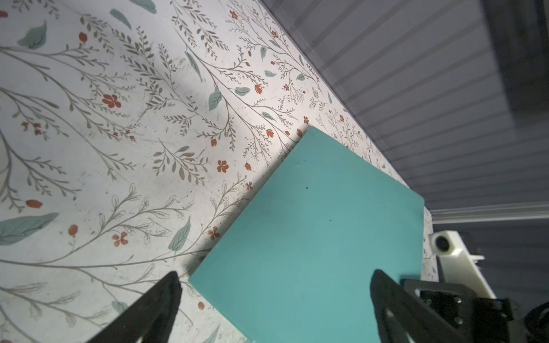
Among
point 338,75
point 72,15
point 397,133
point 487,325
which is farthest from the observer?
point 397,133

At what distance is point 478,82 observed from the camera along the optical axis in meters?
0.42

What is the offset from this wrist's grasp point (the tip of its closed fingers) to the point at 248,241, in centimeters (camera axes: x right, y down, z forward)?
(-3.0, 2.5, 13.0)

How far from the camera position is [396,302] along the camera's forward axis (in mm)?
75

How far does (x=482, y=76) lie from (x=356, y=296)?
0.51m

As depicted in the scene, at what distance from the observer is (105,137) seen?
0.18m

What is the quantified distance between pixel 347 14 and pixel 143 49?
0.39 meters

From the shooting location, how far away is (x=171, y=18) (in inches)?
10.12

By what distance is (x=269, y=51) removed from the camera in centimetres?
36.9

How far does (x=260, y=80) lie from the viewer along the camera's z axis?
338 mm

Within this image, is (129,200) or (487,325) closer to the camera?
(129,200)

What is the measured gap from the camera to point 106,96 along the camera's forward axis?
0.19 meters

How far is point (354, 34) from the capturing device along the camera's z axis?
16.60 inches

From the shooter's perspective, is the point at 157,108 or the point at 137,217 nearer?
the point at 137,217

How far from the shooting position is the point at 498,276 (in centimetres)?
61.4

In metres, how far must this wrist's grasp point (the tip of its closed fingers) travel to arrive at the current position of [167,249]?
0.15

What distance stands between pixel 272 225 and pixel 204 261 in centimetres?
8.6

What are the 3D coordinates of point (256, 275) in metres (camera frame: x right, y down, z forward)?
(-0.020, 0.106, 0.210)

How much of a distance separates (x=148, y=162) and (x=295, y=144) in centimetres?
23.2

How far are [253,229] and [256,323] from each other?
3.40 inches

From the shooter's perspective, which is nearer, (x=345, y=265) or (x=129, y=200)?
(x=129, y=200)

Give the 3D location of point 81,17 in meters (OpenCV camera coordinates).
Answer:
(-0.195, -0.146, 0.194)

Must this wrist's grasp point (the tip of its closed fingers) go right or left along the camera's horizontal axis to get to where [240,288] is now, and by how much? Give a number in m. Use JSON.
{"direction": "left", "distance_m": 0.034}

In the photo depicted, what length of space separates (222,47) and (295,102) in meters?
0.16

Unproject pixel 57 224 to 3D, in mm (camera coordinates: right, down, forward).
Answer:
(-174, 39, 154)

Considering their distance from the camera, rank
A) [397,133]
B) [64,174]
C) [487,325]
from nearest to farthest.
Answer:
1. [64,174]
2. [487,325]
3. [397,133]

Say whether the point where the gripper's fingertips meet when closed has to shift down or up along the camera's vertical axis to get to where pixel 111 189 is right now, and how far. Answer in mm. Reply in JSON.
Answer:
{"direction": "up", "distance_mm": 36}
